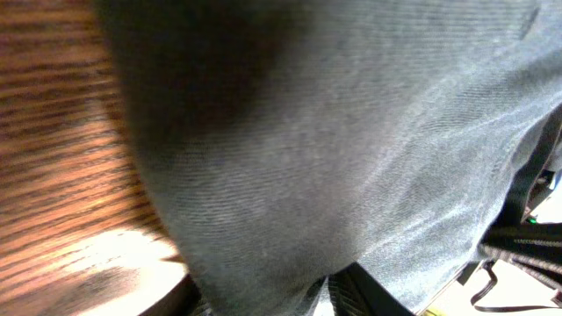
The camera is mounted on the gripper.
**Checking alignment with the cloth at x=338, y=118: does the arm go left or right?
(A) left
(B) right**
(B) right

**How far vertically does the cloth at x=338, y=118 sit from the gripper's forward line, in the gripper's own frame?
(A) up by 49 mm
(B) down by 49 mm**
(A) up by 49 mm

